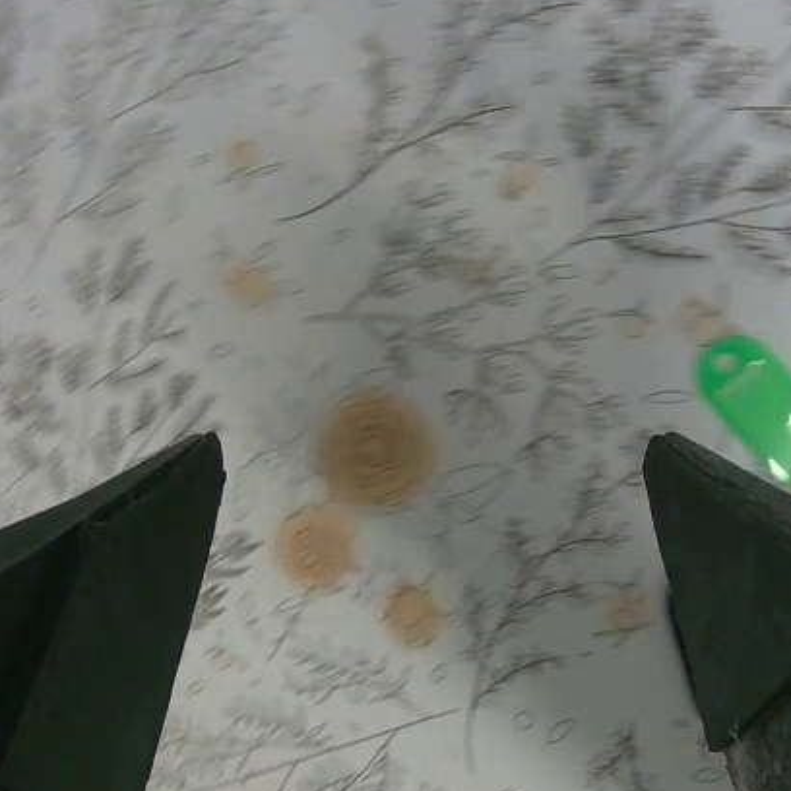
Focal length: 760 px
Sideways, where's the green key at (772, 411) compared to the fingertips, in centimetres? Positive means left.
-9.4
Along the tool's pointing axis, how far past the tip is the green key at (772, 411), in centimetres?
4.3
